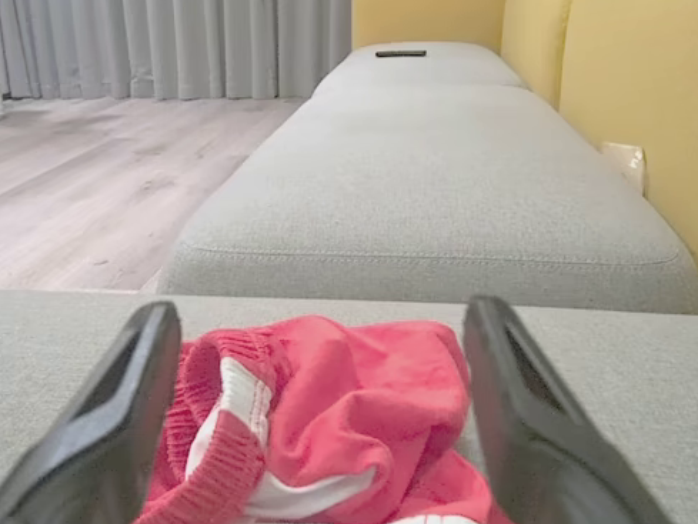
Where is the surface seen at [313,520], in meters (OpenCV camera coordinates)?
(-0.012, 0.084, 0.227)

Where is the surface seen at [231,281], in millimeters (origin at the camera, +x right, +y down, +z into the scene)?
(-120, 21, 715)

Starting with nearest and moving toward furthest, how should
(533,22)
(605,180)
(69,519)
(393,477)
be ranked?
(69,519) < (393,477) < (605,180) < (533,22)

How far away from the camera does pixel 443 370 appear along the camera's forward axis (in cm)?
28.7

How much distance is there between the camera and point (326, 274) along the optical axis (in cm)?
70.7

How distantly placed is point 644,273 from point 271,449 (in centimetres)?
56.5

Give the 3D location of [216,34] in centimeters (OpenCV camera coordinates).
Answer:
(-72.6, -123.9, 381.7)

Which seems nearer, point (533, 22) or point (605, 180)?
point (605, 180)

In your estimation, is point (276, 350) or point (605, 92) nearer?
point (276, 350)

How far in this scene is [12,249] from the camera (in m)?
1.689

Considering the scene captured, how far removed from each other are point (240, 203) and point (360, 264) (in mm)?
182

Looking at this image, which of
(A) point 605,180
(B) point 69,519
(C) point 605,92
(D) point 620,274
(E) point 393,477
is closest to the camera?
(B) point 69,519

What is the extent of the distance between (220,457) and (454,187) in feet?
2.074

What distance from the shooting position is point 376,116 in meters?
1.218

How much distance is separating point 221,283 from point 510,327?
633 millimetres

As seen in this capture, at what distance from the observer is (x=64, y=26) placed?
12.689 ft

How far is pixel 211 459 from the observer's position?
21.5 cm

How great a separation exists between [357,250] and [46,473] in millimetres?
640

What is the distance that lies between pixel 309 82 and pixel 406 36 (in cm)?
105.4

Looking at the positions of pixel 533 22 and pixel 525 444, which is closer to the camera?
pixel 525 444

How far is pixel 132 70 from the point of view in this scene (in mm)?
3920

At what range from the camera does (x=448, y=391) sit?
27.8cm

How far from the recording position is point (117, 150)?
2696 millimetres
